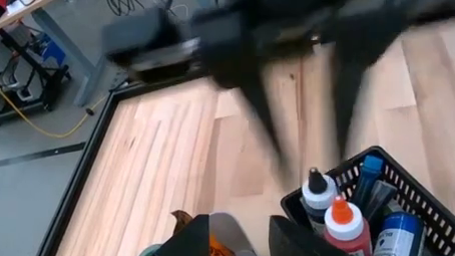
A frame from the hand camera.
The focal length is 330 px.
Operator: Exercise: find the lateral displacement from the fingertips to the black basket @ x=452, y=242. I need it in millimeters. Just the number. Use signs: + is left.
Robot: -189
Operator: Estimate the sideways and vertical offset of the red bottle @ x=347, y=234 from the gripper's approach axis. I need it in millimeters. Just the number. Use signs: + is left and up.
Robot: [-92, -69]
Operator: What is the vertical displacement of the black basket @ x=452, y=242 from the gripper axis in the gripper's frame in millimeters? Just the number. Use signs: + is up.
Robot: -87
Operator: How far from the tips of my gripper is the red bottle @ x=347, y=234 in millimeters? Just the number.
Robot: 164
